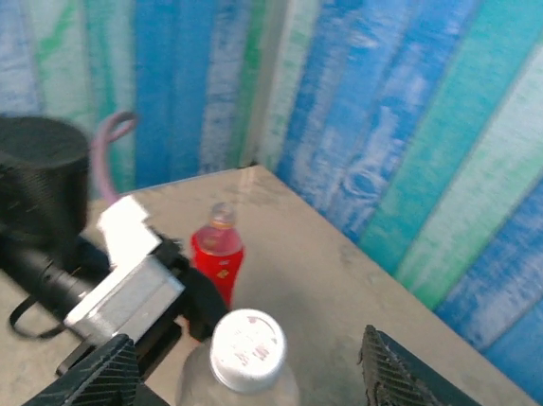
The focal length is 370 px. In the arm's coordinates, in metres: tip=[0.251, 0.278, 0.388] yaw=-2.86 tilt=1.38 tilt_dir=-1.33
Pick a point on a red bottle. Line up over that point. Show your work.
Red bottle: pixel (218, 257)
Spot straight below the gripper: below the image
Offset right in the image ≈ 0.004 m
Offset up in the image ≈ 0.253 m
Image right, in the arm's axes = (cos(yaw), sin(yaw)) = (cos(-2.86), sin(-2.86)) = (-0.961, -0.278)
Image up, in the arm's axes = (-sin(yaw), cos(yaw)) = (0.278, -0.961)
Move = offset right · image right + offset up · image up = 0.004 · (-0.961, -0.278) + 0.253 · (0.278, -0.961) = (0.066, -0.244) m
Target = tip + move = (0.251, 0.278) + (0.066, -0.244) = (0.317, 0.034) m
Distance to move = √(0.066² + (-0.244)²) = 0.253 m
Lined up before the move (within 0.02 m)? 0.253 ≥ 0.02, so no
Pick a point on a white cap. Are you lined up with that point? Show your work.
White cap: pixel (246, 348)
Spot straight below the gripper: below the image
Offset right in the image ≈ 0.007 m
Offset up in the image ≈ 0.028 m
Image right, in the arm's axes = (cos(yaw), sin(yaw)) = (cos(-2.86), sin(-2.86)) = (-0.961, -0.278)
Image up, in the arm's axes = (-sin(yaw), cos(yaw)) = (0.278, -0.961)
Move = offset right · image right + offset up · image up = 0.007 · (-0.961, -0.278) + 0.028 · (0.278, -0.961) = (0.001, -0.029) m
Target = tip + move = (0.251, 0.278) + (0.001, -0.029) = (0.252, 0.249) m
Distance to move = √(0.001² + (-0.029)²) = 0.029 m
Lined up (within 0.02 m)? 0.029 ≥ 0.02, so no
